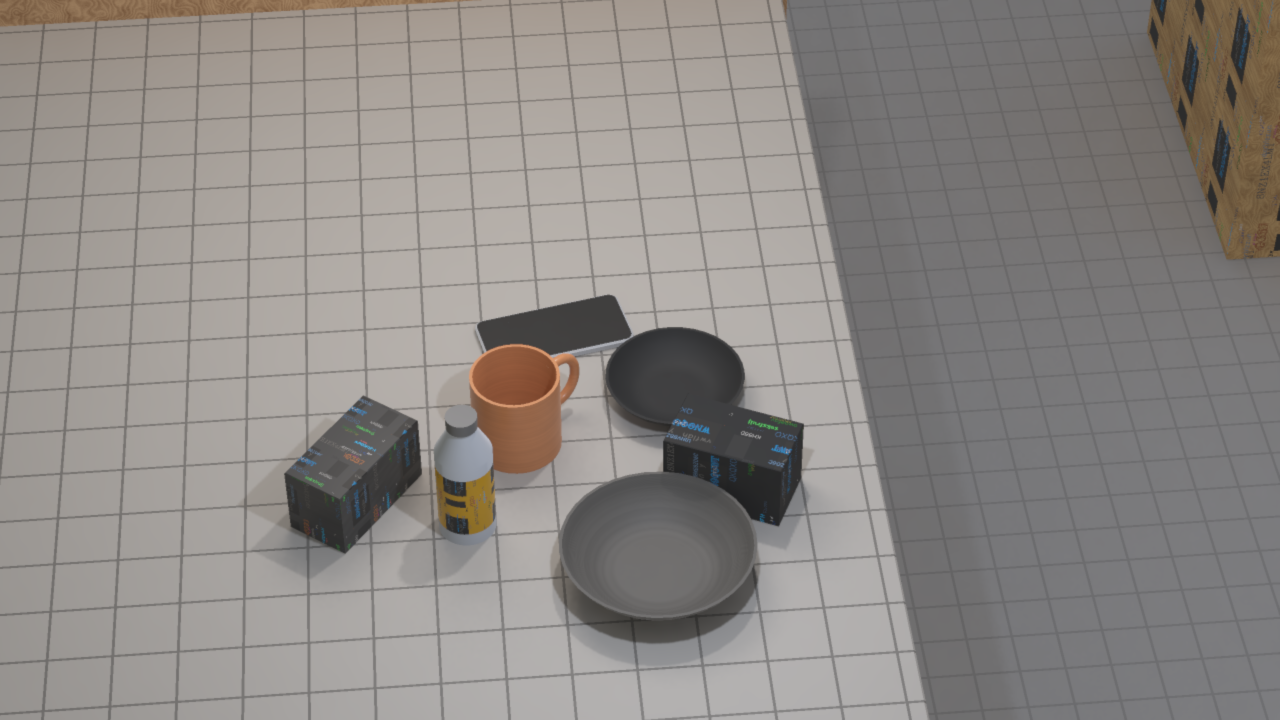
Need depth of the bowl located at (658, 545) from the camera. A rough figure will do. Around 9 feet.
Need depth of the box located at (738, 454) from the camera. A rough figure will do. Around 9 feet.
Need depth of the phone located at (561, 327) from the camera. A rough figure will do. Around 10 feet.
